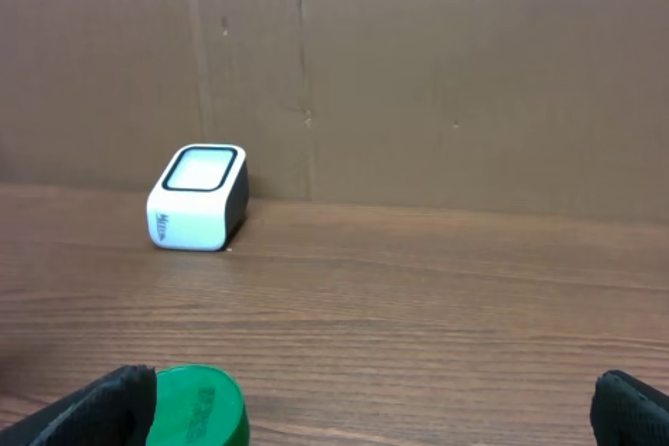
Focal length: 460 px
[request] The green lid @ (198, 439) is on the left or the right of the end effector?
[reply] Confirmed: left.
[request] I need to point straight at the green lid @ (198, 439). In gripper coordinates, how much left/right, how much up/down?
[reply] Shift 2.7 in left and 3.1 in down.
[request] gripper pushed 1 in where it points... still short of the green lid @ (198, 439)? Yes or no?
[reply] Yes.
